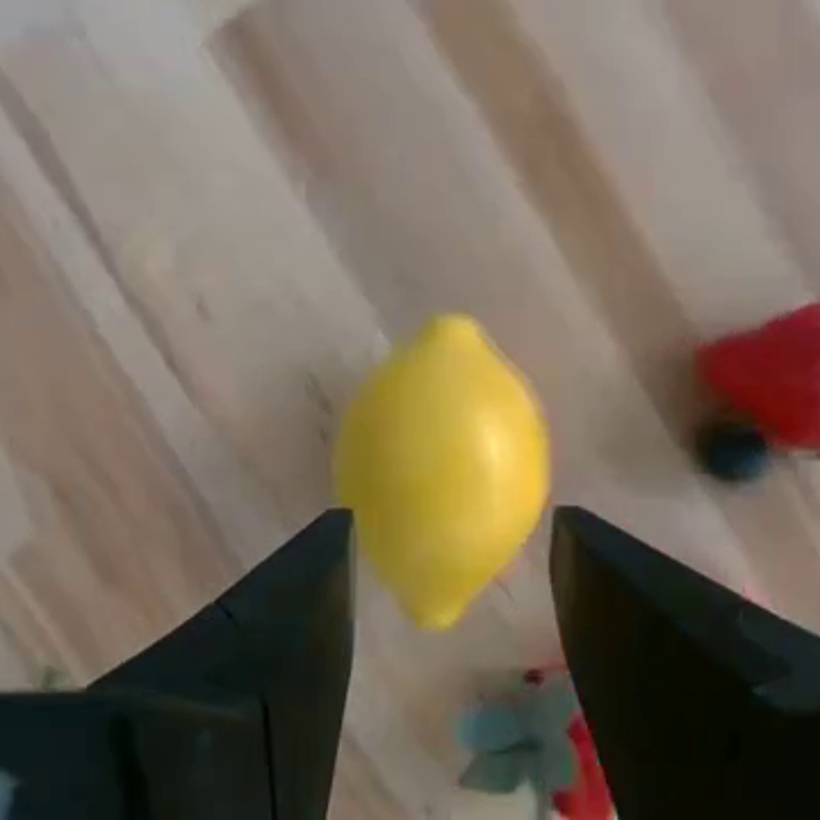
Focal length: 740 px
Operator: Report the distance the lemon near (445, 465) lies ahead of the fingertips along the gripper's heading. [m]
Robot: ~0.025 meters
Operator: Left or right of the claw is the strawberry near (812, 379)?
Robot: right
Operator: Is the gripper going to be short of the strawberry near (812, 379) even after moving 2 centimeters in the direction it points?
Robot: yes
